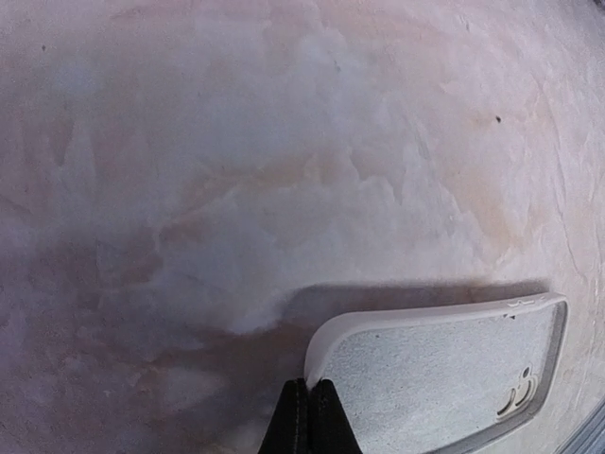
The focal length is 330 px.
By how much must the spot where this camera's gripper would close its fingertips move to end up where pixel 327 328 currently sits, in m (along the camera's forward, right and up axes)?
(0.008, 0.006, 0.019)

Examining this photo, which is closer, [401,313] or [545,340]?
[401,313]

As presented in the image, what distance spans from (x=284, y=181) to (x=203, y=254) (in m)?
0.032

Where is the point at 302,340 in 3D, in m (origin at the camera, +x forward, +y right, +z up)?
(0.104, -0.001, -0.036)

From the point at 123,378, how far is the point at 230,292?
0.045 meters

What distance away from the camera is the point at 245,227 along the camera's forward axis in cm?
9.7

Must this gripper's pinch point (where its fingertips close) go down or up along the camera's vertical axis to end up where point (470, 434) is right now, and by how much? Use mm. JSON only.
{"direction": "down", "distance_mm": 51}

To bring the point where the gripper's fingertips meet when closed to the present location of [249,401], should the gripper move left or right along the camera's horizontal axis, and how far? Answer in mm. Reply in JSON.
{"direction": "left", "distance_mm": 19}

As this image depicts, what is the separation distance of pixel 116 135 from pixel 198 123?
0.025 meters

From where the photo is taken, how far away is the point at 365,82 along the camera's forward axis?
108 mm

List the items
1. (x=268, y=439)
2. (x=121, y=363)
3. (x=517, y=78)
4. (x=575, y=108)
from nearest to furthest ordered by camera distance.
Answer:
(x=268, y=439), (x=121, y=363), (x=517, y=78), (x=575, y=108)

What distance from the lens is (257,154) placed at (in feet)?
0.319

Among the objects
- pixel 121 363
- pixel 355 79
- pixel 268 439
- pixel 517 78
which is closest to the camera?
pixel 268 439

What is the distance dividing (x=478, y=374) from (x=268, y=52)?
0.498ft

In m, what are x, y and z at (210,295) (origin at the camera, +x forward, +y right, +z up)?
(0.094, -0.027, -0.020)

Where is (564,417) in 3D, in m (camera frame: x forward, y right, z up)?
(0.174, 0.204, -0.148)

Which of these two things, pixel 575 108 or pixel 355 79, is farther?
pixel 575 108

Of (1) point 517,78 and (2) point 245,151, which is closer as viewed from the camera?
(2) point 245,151

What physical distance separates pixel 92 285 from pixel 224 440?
0.067 metres

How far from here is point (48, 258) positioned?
0.257 feet

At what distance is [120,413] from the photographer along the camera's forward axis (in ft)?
0.280

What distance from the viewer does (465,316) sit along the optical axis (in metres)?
0.115

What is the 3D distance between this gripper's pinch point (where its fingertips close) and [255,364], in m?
0.019

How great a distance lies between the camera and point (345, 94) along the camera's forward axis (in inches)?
4.16

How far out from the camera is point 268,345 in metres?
0.100

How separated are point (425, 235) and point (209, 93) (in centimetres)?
8.9

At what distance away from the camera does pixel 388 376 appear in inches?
4.24
